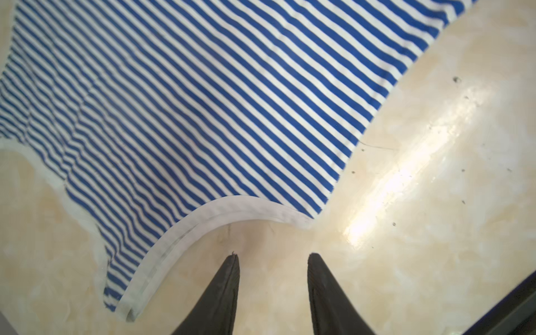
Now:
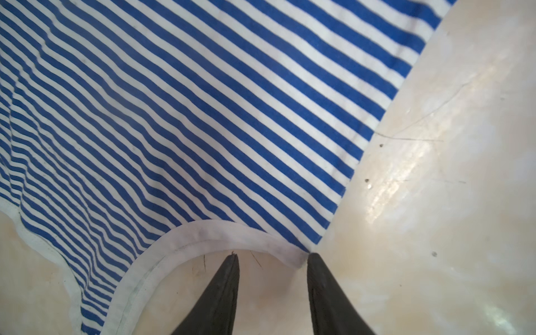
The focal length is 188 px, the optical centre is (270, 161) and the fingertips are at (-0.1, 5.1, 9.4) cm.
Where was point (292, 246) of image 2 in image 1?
[302, 215]
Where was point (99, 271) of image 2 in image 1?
[134, 237]
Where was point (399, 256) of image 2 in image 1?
[371, 225]
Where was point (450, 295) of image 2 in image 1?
[404, 254]
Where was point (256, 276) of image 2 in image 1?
[270, 242]
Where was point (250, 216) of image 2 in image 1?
[271, 192]
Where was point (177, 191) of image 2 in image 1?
[216, 172]
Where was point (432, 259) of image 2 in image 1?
[392, 228]
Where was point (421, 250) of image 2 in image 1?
[386, 221]
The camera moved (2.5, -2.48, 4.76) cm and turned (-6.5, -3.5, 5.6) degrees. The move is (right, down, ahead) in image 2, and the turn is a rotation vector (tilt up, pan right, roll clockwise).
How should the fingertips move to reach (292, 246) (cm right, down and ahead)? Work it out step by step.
Same point in image 1: (302, 215)
Lens distortion: small
With the camera's turn undone = (302, 215) rotated by (6.5, 3.5, -5.6) degrees = (317, 189)
Disparity in y = 189 - 246 = -57 px
Pixels from centre = 189 - 161 = 28 px
Depth = (focal length * move down - pixels from centre * move ahead) / disparity = (188 * (-2.48) - 28 * 4.76) / (-57) = (-466.24 - 133.28) / (-57) = -599.52 / (-57) = 10.5 cm
Right of the camera ≈ 1.3 cm
Down from the camera ≈ 4.5 cm
From the fingertips = (right, down, depth) - fingertips = (1.3, 4.5, 10.5) - (-0.1, 5.1, 9.4) = (1.4, -0.6, 1.1) cm
Is that point where the fingertips would close? maybe
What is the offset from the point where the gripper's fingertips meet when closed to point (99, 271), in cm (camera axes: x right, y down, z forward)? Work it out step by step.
Same point in image 1: (134, 237)
Lens distortion: small
With the camera's turn undone = (134, 237) rotated by (6.5, 3.5, -5.6) degrees = (162, 222)
Disparity in x = 162 - 99 = 63 px
Pixels from centre = 162 - 270 = -108 px
Depth = (focal length * move right - pixels from centre * move ahead) / disparity = (188 * 2.5 - (-108) * 4.76) / 63 = (470 - (-514.08)) / 63 = 984.08 / 63 = 15.6 cm
Right of the camera ≈ -14.2 cm
Down from the camera ≈ 8.6 cm
From the fingertips = (right, down, depth) - fingertips = (-14.2, 8.6, 15.6) - (-0.1, 5.1, 9.4) = (-14.1, 3.5, 6.2) cm
Is that point where the fingertips would close? no
